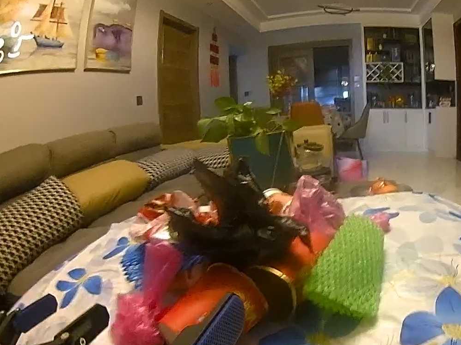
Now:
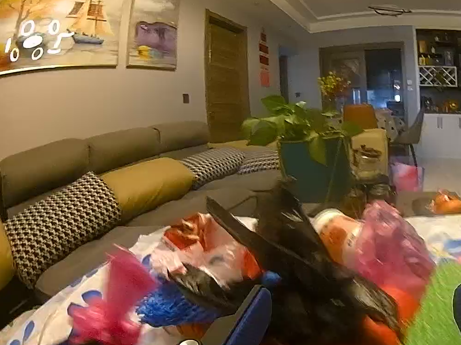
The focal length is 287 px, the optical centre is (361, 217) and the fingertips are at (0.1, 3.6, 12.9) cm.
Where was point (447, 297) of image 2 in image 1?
[351, 236]
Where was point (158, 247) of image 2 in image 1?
[135, 222]
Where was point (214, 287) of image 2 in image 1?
[185, 221]
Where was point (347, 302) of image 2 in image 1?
[278, 226]
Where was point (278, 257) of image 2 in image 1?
[233, 205]
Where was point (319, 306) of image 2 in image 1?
[259, 230]
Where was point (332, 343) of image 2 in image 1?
[266, 259]
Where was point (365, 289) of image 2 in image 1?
[290, 220]
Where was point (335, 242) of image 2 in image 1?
[274, 210]
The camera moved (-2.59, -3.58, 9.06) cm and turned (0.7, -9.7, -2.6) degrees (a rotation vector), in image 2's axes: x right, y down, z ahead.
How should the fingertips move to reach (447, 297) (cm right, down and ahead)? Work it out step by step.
Same point in image 1: (351, 236)
Lens distortion: too large to triangulate
Estimated depth ≈ 20.1 cm
Right of the camera ≈ 6.4 cm
Down from the camera ≈ 6.0 cm
From the fingertips = (right, down, depth) - fingertips = (6.4, 6.0, 20.1) - (0.1, 3.6, 12.9) = (6.3, 2.4, 7.2) cm
Is that point where the fingertips would close? no
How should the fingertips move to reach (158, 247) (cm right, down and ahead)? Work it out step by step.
Same point in image 1: (135, 222)
Lens distortion: too large to triangulate
Estimated depth ≈ 24.8 cm
Right of the camera ≈ -21.7 cm
Down from the camera ≈ 3.2 cm
From the fingertips = (right, down, depth) - fingertips = (-21.7, 3.2, 24.8) - (0.1, 3.6, 12.9) = (-21.8, -0.4, 11.9) cm
Is that point where the fingertips would close? no
